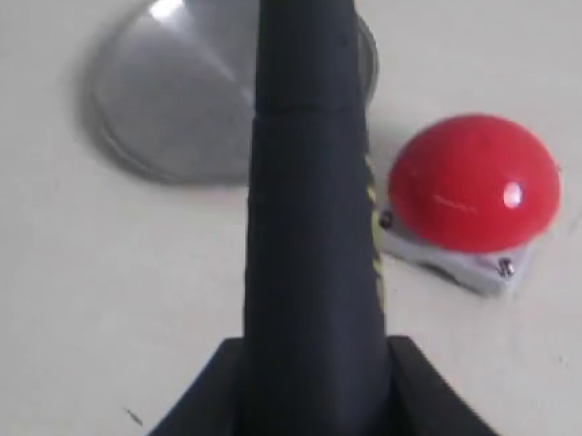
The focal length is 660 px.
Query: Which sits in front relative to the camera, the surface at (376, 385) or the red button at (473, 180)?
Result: surface at (376, 385)
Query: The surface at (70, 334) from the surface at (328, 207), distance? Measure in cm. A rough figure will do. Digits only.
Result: 33
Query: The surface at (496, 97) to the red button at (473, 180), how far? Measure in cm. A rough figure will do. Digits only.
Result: 14
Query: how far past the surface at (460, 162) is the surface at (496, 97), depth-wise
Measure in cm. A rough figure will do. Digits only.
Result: 11
